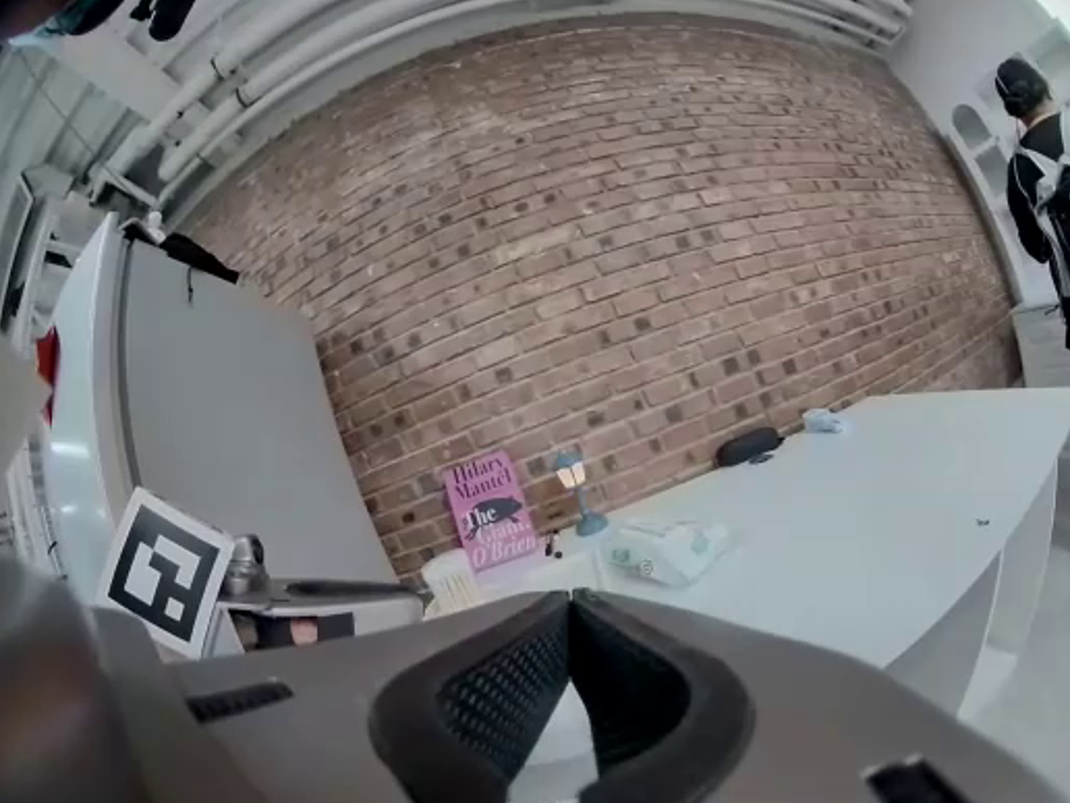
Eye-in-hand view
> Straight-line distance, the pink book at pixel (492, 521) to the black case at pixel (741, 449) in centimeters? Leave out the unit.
60.6
